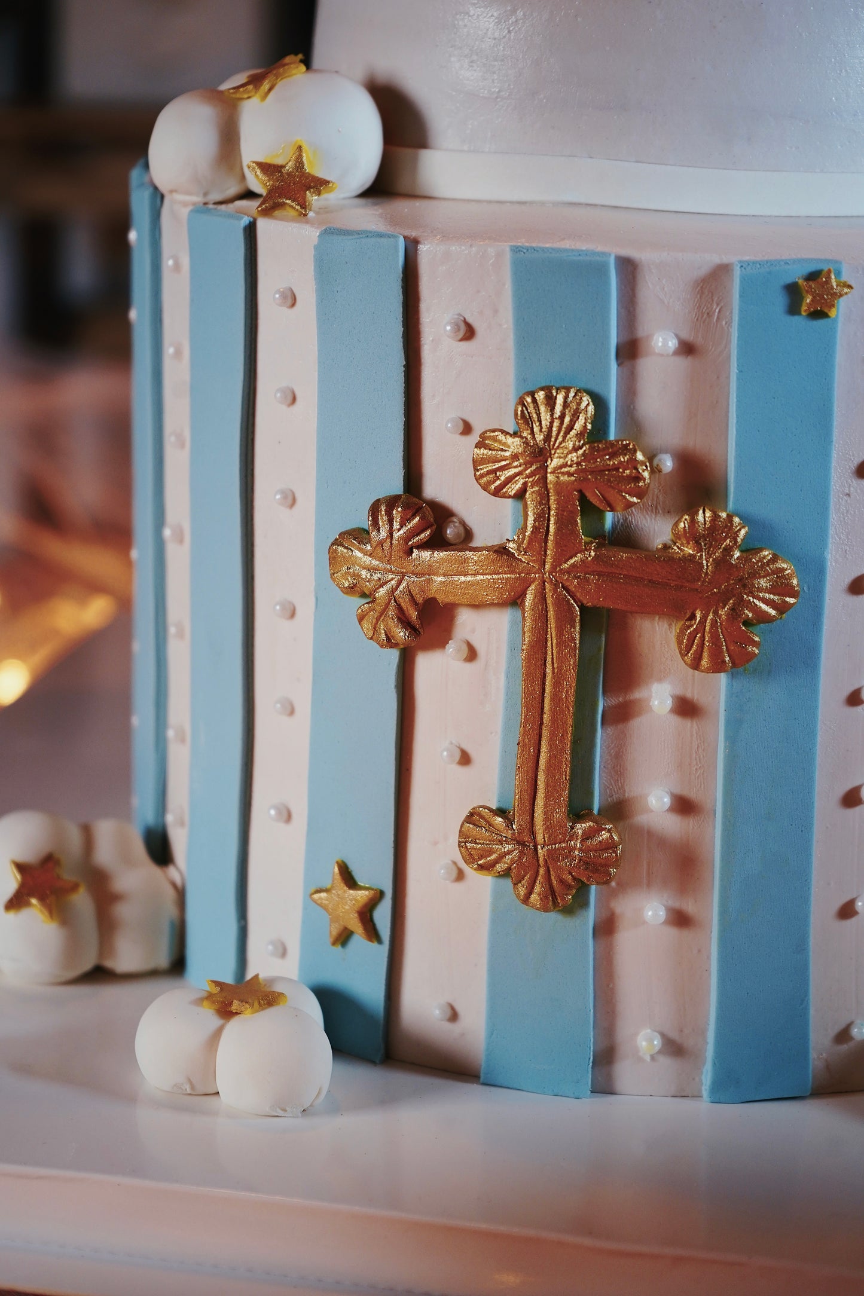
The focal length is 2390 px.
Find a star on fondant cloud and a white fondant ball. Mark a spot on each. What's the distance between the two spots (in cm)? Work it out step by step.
Star on fondant cloud: pixel (289, 183), depth ≈ 43.9 cm
White fondant ball: pixel (133, 902), depth ≈ 47.7 cm
Difference across the image ≈ 14.0 cm
Depth difference = 47.7 − 43.9 = 3.8 cm
Straight-line distance = √(difference across the image² + depth difference²) = √(14.0² + 3.8²) = 14.5 cm
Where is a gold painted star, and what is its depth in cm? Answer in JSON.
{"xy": [347, 905], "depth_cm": 44.4}
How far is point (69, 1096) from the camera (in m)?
0.438
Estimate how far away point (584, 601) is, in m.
0.417
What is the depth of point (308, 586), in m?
0.444
